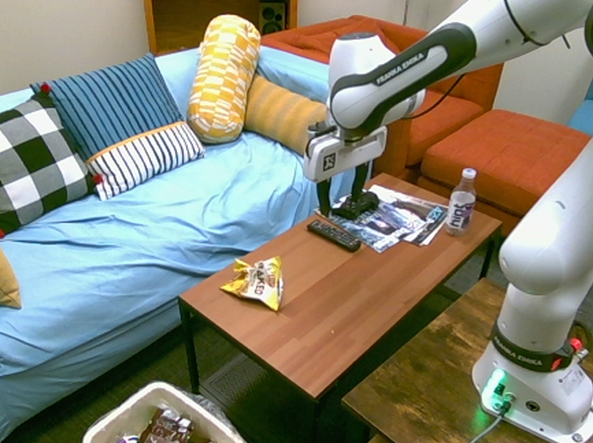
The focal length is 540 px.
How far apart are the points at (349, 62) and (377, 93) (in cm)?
13.8
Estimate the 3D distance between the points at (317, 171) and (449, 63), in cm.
33.4
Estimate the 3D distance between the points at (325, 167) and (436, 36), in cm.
34.0
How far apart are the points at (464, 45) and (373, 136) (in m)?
0.365
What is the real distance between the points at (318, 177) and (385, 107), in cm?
23.1
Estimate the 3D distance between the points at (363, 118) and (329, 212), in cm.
29.2
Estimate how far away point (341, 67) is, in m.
0.933
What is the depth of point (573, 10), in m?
0.660
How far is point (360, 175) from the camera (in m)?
1.114
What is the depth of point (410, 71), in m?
0.773
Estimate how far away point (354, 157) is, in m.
1.061
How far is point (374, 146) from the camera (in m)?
1.090
